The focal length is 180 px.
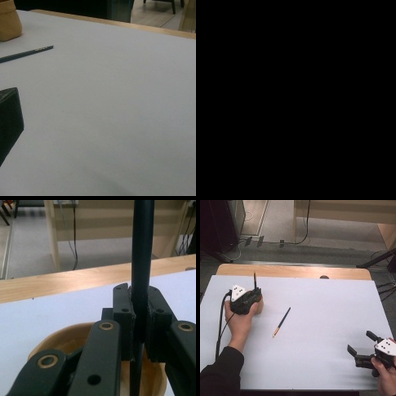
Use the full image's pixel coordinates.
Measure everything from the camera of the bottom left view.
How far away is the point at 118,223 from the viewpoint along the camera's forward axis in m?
1.476

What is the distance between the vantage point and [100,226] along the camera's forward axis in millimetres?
1449

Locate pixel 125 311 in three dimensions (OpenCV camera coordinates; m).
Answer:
(0.013, 0.006, 0.082)

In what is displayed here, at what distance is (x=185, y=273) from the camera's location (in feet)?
1.123

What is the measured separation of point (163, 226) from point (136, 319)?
5.784 ft

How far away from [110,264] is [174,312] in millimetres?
1636

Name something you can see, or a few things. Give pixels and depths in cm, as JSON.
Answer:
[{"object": "dark pencil", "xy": [142, 261], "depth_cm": 8.1}]

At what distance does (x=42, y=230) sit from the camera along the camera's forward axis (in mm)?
2735

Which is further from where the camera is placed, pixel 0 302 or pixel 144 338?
pixel 0 302

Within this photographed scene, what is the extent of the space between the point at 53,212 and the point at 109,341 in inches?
56.10

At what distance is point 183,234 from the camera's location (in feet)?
5.368

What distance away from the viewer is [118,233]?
1.530 meters

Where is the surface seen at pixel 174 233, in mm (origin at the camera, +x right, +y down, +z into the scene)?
(743, -625, 1652)

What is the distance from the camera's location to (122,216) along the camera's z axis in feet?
4.741

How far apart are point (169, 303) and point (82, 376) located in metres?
0.245

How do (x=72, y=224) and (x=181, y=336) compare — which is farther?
(x=72, y=224)

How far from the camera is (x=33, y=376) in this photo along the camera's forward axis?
2.20 inches

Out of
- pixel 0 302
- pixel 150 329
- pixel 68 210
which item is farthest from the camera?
pixel 68 210
